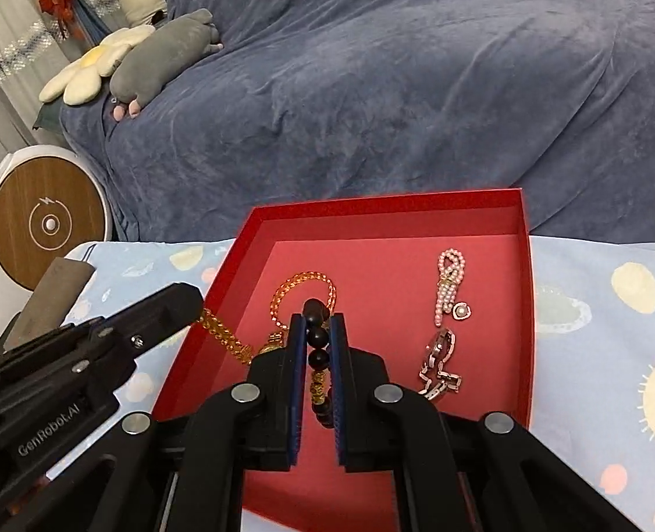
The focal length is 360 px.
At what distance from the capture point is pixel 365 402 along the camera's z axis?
0.271 ft

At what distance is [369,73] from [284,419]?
662 millimetres

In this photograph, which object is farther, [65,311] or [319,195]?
[319,195]

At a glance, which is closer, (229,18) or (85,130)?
(85,130)

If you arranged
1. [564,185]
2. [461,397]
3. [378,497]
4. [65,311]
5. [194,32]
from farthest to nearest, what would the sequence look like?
[194,32], [564,185], [65,311], [461,397], [378,497]

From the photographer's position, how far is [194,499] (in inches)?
1.92

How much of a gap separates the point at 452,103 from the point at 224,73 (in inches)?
23.41

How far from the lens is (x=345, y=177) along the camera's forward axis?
75.8cm

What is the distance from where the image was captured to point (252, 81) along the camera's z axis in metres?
0.73

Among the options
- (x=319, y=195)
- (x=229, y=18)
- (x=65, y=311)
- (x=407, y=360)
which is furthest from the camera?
(x=229, y=18)

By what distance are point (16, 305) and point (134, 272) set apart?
2.715ft

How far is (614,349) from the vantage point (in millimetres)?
182

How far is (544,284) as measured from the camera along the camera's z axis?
9.18 inches

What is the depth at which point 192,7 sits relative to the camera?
42.25 inches

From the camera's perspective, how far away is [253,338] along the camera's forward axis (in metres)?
0.30

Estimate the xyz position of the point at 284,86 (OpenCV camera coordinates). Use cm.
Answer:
(-9.1, -38.0, 68.8)

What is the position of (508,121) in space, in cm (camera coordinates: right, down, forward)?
(32.5, -24.9, 54.2)

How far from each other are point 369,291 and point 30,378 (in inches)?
9.59

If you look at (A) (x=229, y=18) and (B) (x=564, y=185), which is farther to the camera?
(A) (x=229, y=18)

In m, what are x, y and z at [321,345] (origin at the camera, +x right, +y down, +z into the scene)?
(-0.002, 0.027, 0.120)

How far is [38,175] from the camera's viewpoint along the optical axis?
2.741 feet

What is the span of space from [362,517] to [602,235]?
679 millimetres

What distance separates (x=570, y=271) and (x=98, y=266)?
59.3cm
